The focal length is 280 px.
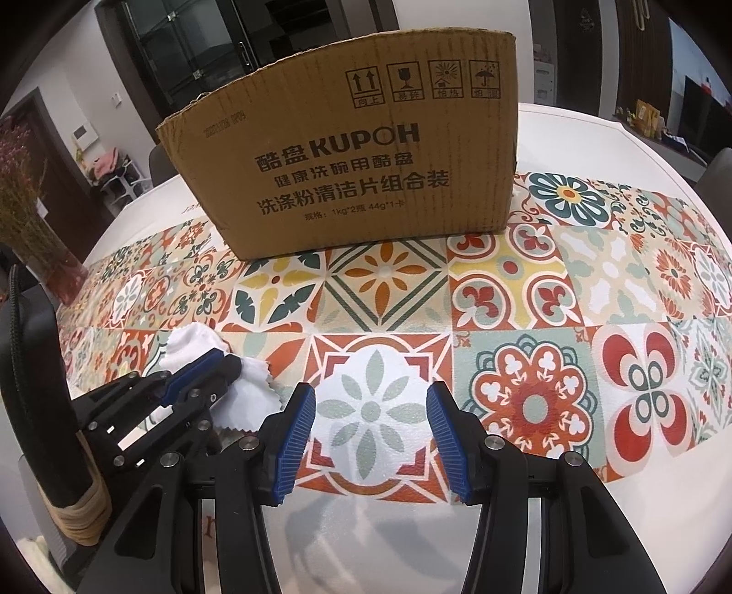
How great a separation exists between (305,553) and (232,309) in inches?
7.39

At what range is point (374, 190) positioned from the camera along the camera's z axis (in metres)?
0.170

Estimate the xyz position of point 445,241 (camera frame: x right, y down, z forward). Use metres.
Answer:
(0.057, -0.056, 0.204)

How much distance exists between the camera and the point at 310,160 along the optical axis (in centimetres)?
15.2

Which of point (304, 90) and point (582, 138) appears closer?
point (304, 90)

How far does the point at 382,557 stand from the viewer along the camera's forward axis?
0.101 metres

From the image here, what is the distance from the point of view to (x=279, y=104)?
0.118 m

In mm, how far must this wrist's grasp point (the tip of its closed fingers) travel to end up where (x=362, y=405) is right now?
25

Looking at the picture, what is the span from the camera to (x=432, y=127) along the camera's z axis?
0.129m

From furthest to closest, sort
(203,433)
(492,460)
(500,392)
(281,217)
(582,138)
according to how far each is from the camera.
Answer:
(582,138) → (281,217) → (500,392) → (203,433) → (492,460)

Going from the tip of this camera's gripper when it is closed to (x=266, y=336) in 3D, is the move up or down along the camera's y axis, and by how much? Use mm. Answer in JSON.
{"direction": "up", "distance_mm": 21}

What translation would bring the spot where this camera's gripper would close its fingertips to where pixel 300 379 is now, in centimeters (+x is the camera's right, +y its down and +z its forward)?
(-4.4, 0.3, 3.7)

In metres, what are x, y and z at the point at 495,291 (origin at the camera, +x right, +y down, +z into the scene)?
(0.081, -0.015, 0.170)

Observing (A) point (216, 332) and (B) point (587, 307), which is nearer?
(B) point (587, 307)

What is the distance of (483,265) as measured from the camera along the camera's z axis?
18.2 centimetres

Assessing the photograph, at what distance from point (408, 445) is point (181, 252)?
1.120 feet

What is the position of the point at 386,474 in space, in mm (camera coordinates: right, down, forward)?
(8, 81, 127)

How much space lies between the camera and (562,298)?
156 millimetres

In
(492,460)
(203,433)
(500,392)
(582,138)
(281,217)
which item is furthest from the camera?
(582,138)

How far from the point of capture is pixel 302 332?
18.6 cm

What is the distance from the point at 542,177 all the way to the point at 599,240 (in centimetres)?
10.1

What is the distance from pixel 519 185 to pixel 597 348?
177 millimetres

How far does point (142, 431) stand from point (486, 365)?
270mm

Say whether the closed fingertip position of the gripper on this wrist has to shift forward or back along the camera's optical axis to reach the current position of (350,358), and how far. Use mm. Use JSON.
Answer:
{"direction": "forward", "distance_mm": 38}

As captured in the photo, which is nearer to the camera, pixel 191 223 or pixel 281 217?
pixel 281 217

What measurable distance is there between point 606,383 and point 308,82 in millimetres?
236

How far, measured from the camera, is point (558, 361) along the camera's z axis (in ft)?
0.445
